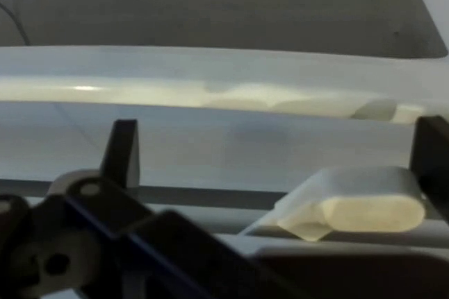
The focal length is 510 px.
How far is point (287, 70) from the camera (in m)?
0.201
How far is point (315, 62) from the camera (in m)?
0.204
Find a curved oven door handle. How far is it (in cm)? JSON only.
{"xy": [150, 90], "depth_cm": 20.4}
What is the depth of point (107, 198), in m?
0.112
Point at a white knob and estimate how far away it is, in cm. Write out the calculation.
Location: (368, 213)
Edges: (269, 210), (422, 193)
Apparent size = sqrt((422 - 269)**2 + (210 - 193)**2) = 154 px
Actual size ~ 5.0 cm
Depth = focal length * actual size / apparent size = 510 * 5.0 / 154 = 16.6 cm
